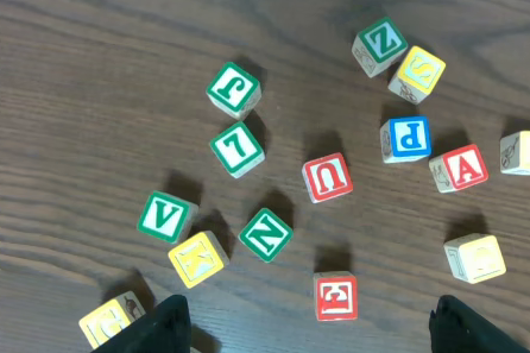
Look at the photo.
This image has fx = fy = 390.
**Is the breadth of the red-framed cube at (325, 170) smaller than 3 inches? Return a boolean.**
true

